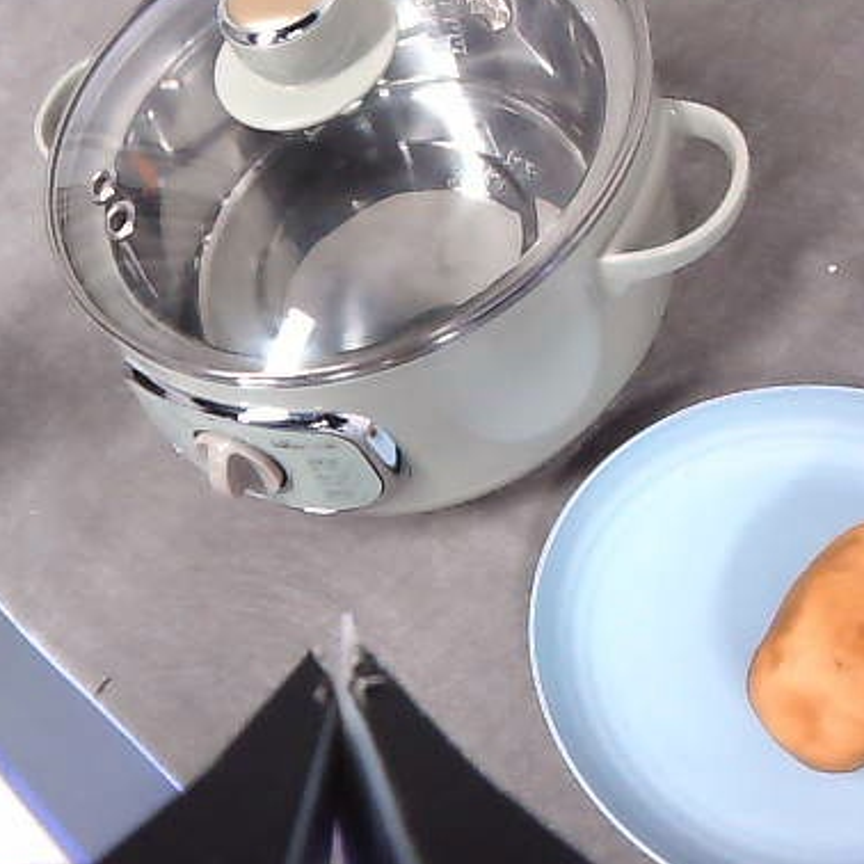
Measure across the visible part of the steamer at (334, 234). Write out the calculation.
Physical span ≈ 23.5 cm
Endpoints: (129, 379), (646, 17)
Apparent span = √((646 − 129)² + (379 − 17)²) = 631 px
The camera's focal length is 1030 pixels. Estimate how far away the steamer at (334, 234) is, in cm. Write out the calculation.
Distance = focal length × physical span ÷ apparent span = 1030 × 23.5 ÷ 631 = 38.4 cm
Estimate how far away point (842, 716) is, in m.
0.333
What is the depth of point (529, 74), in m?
0.451
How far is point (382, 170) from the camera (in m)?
0.508
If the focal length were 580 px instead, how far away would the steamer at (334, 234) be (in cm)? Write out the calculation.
Distance = focal length × physical span ÷ apparent span = 580 × 23.5 ÷ 631 = 21.6 cm
